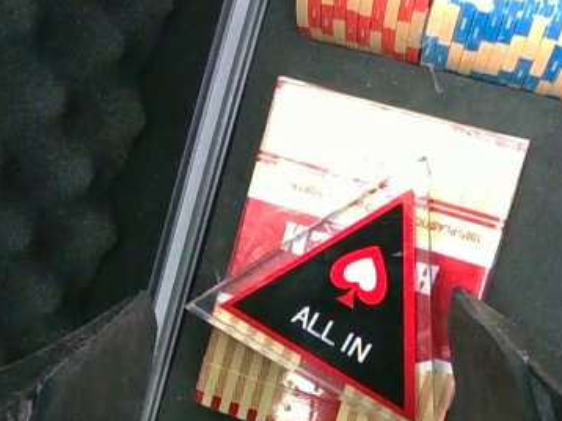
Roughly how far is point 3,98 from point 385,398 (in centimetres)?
11.3

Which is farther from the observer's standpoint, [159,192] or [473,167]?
[159,192]

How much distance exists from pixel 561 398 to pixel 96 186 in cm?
12.9

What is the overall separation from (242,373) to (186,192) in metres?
0.052

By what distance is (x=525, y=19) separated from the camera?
139 millimetres

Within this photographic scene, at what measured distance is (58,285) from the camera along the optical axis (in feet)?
0.546

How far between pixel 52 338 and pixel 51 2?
86mm

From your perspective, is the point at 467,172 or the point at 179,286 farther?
the point at 179,286

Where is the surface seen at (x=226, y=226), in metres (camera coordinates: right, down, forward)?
(-0.015, 0.005, 0.176)

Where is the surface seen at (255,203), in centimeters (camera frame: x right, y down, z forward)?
(-0.7, -0.2, 16.3)

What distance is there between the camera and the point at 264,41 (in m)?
0.172

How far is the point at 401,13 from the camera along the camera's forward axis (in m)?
0.149

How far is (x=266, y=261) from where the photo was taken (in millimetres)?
157

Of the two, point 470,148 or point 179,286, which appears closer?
point 470,148

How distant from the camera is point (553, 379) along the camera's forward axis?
0.290 feet

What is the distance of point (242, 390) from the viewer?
16.4 cm

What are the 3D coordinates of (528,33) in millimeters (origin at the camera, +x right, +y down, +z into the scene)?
(58, -41, 140)

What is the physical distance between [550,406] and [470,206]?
7.4cm

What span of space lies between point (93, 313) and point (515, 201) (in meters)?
0.120

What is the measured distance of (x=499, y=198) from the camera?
0.483 feet

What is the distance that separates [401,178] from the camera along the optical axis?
152mm
